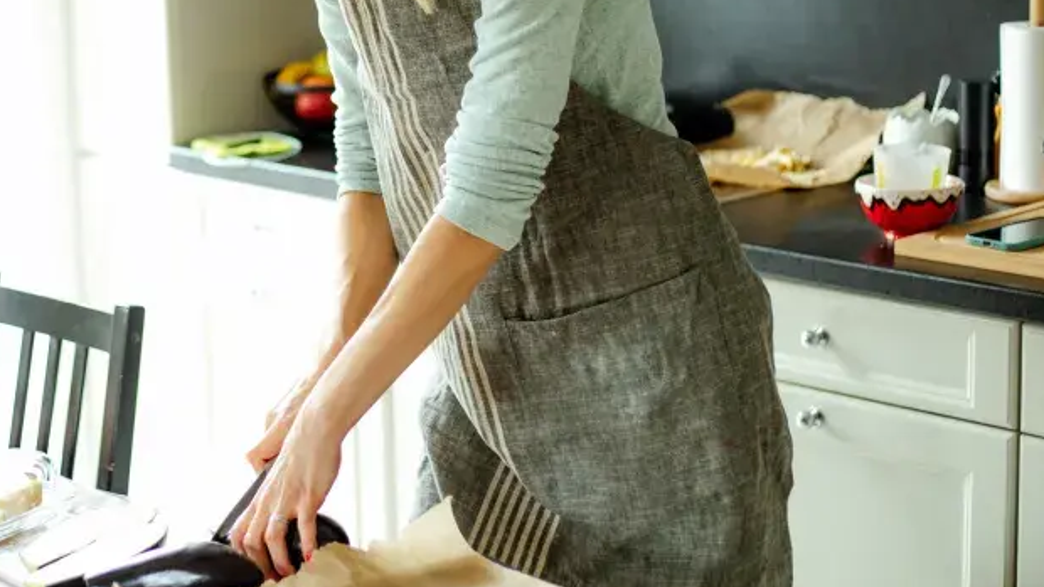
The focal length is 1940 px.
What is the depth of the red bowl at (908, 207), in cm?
245.3
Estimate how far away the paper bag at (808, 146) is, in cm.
296.3
